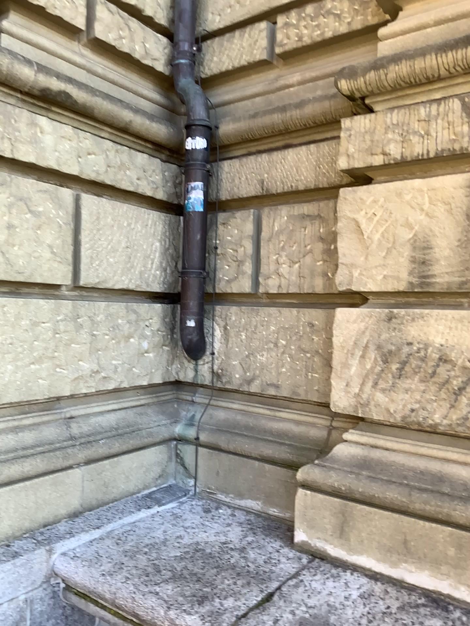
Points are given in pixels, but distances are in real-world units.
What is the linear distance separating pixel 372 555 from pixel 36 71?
2434mm

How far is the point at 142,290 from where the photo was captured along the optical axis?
9.02 feet

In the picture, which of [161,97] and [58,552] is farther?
[161,97]

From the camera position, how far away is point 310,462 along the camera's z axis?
2330 millimetres

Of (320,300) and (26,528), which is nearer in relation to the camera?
(26,528)

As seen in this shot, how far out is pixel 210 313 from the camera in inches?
112

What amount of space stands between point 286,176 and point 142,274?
90cm

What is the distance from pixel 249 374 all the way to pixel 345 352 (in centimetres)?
68

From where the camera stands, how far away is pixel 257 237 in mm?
2680

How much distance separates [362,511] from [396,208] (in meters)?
1.19

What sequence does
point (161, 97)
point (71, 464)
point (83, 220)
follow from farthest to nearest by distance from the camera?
point (161, 97) > point (83, 220) > point (71, 464)

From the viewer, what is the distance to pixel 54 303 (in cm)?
229

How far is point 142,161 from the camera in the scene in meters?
2.74

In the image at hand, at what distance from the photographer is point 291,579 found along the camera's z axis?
74.4 inches

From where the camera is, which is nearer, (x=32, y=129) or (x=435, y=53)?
(x=435, y=53)

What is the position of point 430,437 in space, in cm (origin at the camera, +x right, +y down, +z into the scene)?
(76, 51, 200)

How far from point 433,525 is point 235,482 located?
3.44ft

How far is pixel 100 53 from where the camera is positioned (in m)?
2.67

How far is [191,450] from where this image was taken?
2801 mm

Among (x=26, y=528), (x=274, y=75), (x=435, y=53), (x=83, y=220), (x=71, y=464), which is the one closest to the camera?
(x=435, y=53)

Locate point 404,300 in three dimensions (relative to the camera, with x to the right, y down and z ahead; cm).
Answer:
(71, -2, 215)

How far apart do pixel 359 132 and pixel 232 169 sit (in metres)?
0.83

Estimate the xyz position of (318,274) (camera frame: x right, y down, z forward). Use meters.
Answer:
(0.40, -0.15, 2.44)
